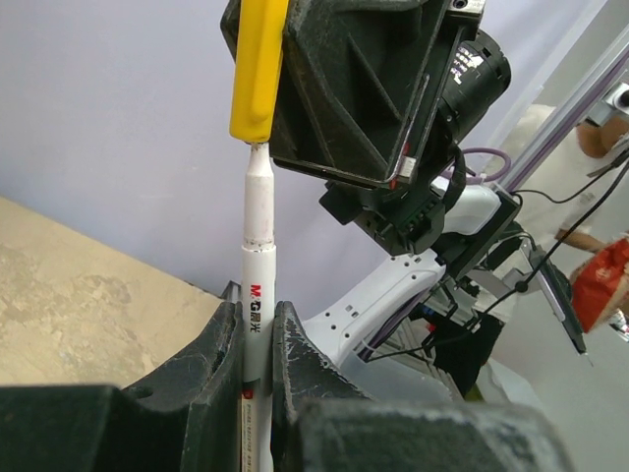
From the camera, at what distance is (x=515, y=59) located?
2.480 feet

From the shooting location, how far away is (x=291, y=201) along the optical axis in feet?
2.432

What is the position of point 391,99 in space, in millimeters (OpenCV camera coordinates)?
(29, -52, 165)

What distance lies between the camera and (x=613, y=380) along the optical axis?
2504mm

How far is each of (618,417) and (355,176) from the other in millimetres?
2949

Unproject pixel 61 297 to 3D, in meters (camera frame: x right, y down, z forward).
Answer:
(-0.337, 0.082, 0.536)

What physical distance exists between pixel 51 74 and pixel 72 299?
33.5 cm

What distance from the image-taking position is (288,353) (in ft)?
0.317

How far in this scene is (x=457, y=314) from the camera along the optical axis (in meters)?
1.397

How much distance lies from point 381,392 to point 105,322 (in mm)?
518

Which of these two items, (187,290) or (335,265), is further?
(335,265)

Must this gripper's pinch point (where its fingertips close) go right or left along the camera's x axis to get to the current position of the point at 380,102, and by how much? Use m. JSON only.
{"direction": "right", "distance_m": 0.042}

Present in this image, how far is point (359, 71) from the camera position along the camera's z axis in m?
0.139

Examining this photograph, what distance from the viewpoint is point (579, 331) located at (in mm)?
635

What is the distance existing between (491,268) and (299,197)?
0.418 meters

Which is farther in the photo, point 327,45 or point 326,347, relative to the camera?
point 326,347

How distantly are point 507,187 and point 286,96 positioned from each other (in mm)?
697

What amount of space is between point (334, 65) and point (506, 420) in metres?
0.110

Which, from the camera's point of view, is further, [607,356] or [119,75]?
[607,356]

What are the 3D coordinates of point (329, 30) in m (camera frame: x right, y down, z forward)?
(0.004, -0.056, 0.116)

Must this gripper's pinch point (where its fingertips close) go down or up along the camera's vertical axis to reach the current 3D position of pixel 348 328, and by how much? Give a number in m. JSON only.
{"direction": "down", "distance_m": 0.084}

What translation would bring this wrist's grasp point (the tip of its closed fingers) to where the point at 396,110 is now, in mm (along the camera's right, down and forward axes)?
(48, -72, 12)

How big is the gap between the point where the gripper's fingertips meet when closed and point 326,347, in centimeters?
36.3

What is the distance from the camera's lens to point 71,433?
31 mm

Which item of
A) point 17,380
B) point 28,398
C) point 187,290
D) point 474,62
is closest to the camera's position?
point 28,398

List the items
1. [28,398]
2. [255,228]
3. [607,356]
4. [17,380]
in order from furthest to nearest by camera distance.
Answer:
[607,356]
[17,380]
[255,228]
[28,398]

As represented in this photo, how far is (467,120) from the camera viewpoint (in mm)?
263
